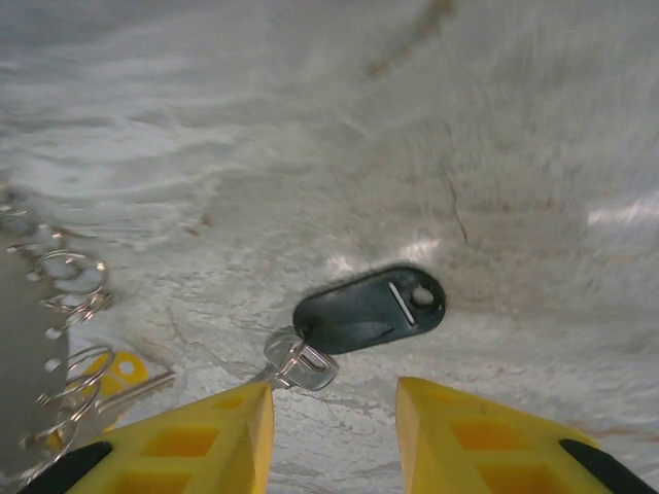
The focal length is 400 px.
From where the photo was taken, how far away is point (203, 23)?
0.094m

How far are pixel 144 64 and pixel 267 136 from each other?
0.124ft

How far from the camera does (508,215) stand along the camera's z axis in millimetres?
92

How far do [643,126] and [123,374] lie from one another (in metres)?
0.193

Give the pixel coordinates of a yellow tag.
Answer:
(115,373)

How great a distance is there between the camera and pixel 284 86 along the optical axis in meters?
0.095

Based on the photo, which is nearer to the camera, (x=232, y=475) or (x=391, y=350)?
(x=232, y=475)

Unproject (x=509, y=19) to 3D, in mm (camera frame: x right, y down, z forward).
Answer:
(33, -43, 75)

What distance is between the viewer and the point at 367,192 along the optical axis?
0.331 feet

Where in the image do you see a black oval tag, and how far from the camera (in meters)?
[373, 308], 0.115 meters

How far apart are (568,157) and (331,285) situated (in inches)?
2.67

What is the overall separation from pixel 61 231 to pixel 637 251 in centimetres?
17.9

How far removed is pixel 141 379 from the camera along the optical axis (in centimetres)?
17.6

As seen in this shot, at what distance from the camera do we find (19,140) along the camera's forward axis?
0.133 meters

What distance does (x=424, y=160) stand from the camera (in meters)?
0.092

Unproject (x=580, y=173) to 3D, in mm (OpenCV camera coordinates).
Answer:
(52, -15, 83)

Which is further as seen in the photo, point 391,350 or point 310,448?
point 310,448

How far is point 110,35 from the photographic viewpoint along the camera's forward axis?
0.339ft

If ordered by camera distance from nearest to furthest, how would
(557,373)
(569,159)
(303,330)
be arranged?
1. (569,159)
2. (557,373)
3. (303,330)
